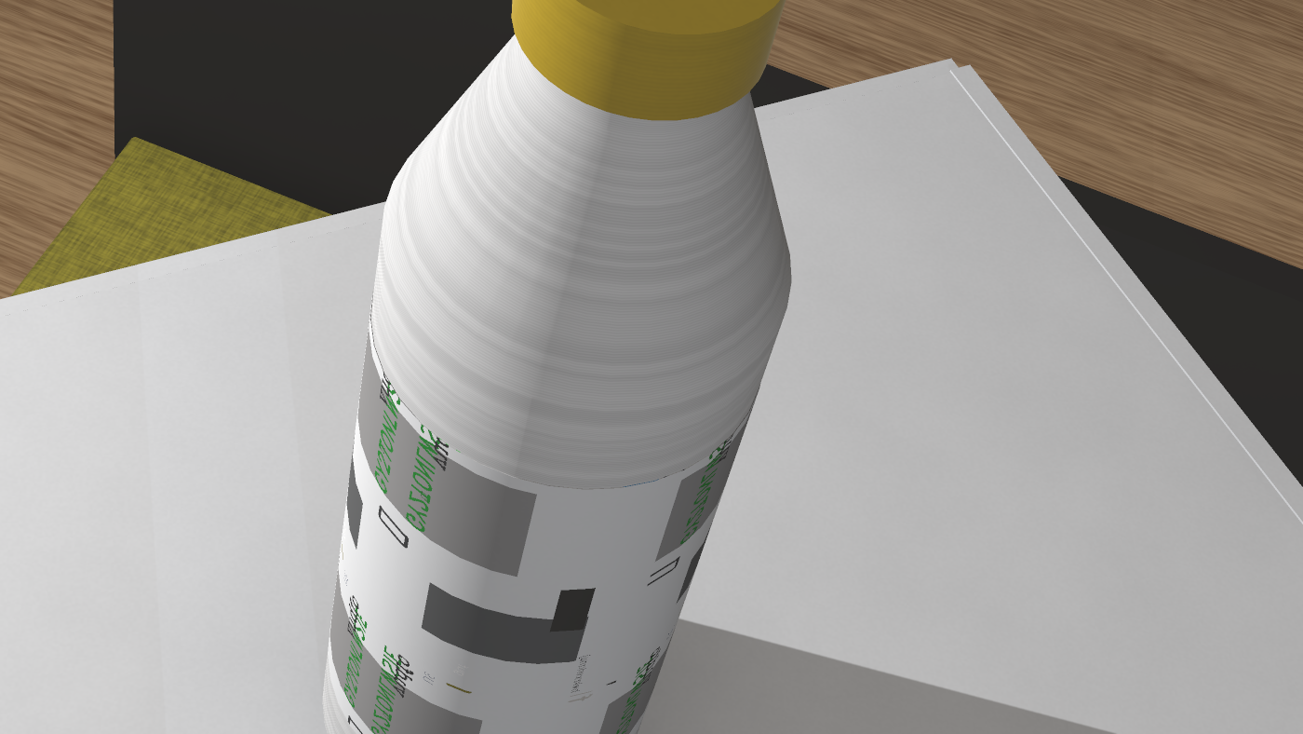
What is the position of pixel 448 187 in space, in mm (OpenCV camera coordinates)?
(-24, -21, 265)

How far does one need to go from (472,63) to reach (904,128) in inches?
22.93

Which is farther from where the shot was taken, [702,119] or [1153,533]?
[1153,533]

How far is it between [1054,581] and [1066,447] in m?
0.032

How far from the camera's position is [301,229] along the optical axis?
0.429 m

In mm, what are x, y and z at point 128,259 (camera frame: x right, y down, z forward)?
(-261, -54, 1105)

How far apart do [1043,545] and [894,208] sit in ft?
0.280

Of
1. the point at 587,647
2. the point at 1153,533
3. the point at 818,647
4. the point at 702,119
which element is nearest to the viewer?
the point at 702,119

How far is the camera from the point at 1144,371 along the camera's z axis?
446mm

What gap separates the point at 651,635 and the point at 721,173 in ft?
0.292

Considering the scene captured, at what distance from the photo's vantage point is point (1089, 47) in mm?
2627

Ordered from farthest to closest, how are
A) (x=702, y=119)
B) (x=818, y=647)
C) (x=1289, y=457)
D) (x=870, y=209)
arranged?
(x=1289, y=457) → (x=870, y=209) → (x=818, y=647) → (x=702, y=119)

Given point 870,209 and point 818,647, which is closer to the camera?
point 818,647

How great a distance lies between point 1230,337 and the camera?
0.997 m

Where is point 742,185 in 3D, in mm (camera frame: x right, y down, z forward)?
(11, -21, 262)

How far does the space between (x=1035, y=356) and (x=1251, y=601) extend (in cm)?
6.5

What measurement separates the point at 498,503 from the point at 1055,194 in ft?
0.734

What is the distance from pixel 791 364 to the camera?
0.430 m

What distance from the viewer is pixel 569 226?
0.255m

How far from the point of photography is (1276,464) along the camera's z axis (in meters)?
0.436

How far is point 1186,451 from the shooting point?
1.426ft

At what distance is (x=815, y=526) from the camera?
40.7 cm
